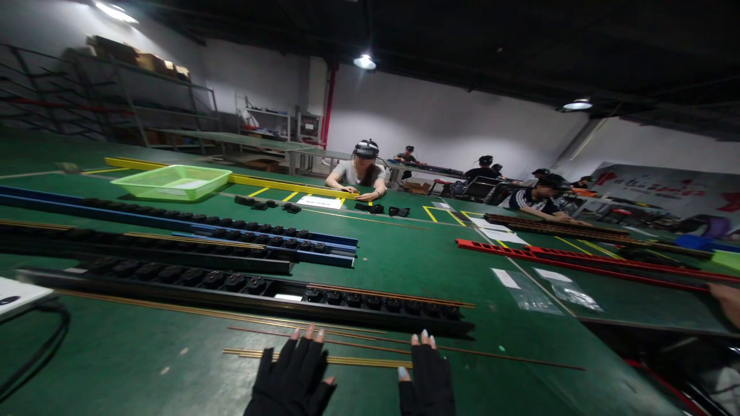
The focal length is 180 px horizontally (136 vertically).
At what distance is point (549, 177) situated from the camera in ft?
6.13

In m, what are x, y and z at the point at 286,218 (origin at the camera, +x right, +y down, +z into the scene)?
(-0.386, 0.065, 0.798)

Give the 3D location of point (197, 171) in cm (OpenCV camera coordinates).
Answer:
(-100.7, -27.3, 102.9)

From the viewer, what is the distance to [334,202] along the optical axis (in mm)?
1056

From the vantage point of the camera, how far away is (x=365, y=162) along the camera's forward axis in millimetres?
1442

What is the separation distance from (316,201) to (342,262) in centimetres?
59.5

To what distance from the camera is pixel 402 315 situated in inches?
14.94

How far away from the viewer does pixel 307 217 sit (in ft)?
2.75

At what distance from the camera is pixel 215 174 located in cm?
102.7

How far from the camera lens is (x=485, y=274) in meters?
0.63

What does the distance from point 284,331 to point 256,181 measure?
1.01 m

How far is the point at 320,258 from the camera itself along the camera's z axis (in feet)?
1.73

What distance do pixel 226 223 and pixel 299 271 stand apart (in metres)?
0.34

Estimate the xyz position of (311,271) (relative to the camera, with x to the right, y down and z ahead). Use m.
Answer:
(-0.177, 0.244, 0.511)

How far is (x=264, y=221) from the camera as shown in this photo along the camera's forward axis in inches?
28.62
